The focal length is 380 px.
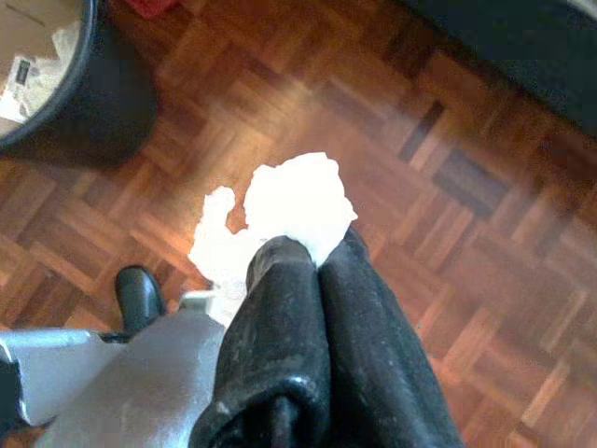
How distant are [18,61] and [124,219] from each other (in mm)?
262

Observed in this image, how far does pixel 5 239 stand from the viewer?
63.1 centimetres

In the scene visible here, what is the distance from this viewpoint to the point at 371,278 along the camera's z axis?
0.072m

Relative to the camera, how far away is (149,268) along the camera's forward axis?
25.06 inches

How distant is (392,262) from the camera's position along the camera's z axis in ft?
2.154

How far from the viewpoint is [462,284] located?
2.176ft

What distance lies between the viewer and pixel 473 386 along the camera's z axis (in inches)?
26.27

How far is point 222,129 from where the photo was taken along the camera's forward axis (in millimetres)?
641

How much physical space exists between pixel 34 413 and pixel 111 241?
15.55 inches

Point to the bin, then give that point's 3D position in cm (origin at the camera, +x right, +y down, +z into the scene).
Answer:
[66, 89], at (-22.1, -12.7, 35.9)

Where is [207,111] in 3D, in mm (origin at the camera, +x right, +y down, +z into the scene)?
(-154, -188, 640)

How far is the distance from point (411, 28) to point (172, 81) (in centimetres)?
42.4

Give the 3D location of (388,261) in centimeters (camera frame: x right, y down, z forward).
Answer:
(15.8, 7.0, 65.6)

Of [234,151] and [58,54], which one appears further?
[234,151]

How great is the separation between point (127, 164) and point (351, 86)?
0.405 m

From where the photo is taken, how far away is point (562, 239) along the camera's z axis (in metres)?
0.671

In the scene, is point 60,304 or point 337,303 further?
point 60,304

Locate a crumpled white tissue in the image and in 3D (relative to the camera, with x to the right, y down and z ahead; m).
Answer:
[279,214], at (-0.005, -0.002, 0.092)

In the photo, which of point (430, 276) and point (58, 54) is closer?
point (58, 54)
